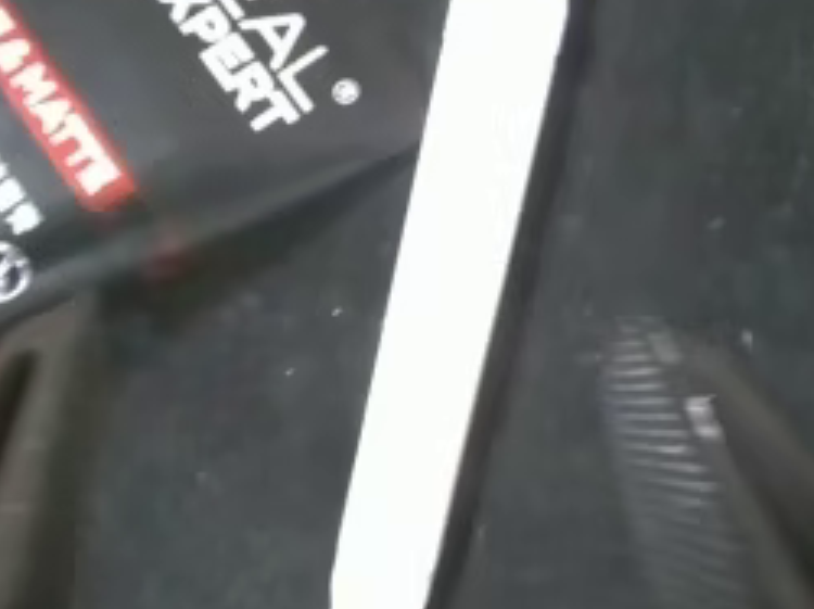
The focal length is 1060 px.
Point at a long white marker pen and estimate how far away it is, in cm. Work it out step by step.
Location: (503, 34)
Edges: (399, 262), (504, 285)
Apparent size = √((504 − 399)² + (285 − 262)²) = 107 px
True size ≈ 1.6 cm
Depth = focal length × true size / apparent size = 1060 × 1.6 / 107 = 15.9 cm
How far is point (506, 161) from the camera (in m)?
0.15
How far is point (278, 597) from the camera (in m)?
0.19
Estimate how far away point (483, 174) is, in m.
0.15
